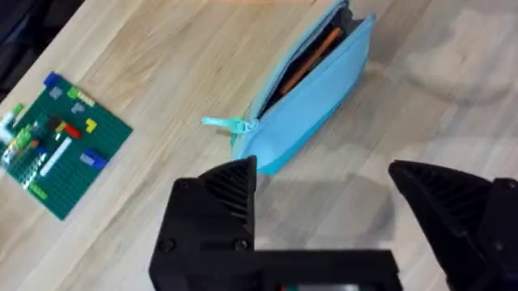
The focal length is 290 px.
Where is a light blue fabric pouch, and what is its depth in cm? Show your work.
Location: (279, 122)
Opposite edges: (232, 151), (371, 30)
Apparent span = sqrt((371 - 232)**2 + (151 - 30)**2) = 184 px
Physical span ~ 20.5 cm
Distance = focal length * physical span / apparent span = 290 * 20.5 / 184 = 32.3 cm
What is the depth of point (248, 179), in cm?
15.2
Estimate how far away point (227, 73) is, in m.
0.427
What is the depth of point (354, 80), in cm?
36.8
